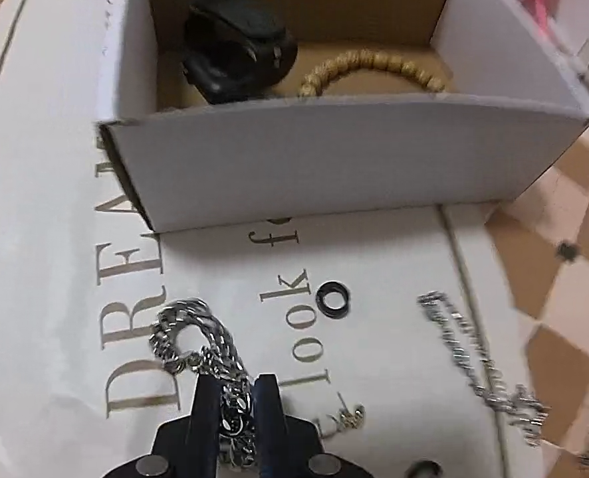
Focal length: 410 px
the spot at pixel [299, 247] observed depth	0.163 m
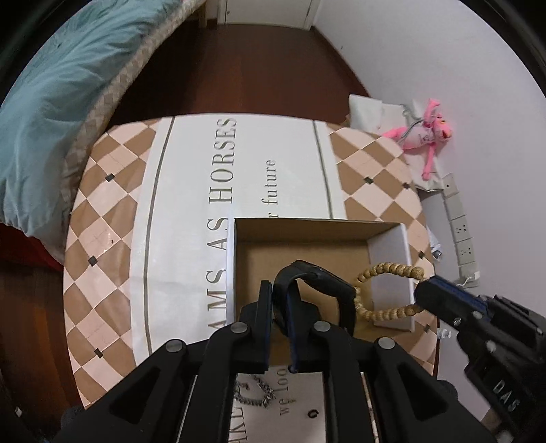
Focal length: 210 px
the spot at pixel [192, 231] observed depth	0.224 m
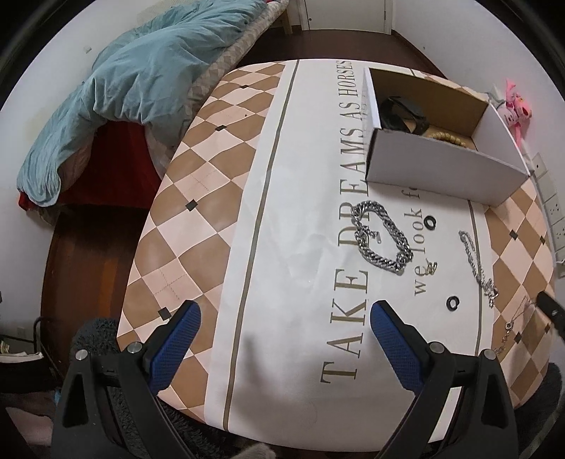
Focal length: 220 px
the spot at pixel [245, 245] observed depth	0.193 m
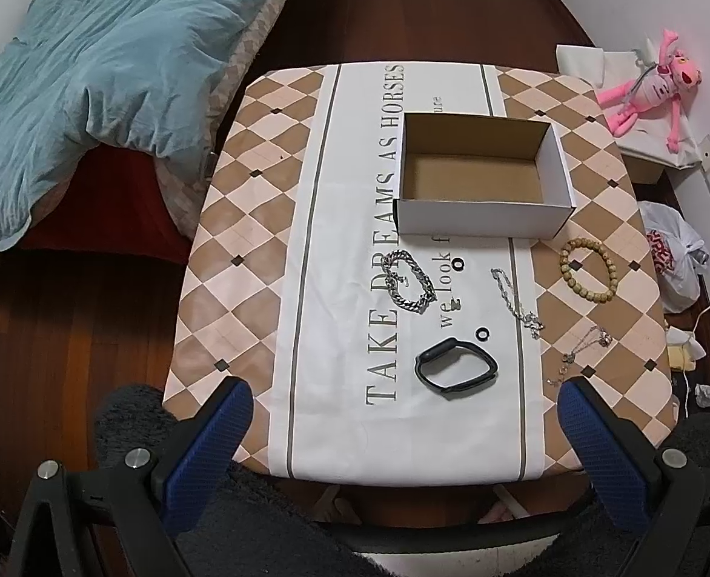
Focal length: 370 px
the spot at pixel [390, 522] observed depth	0.650 m
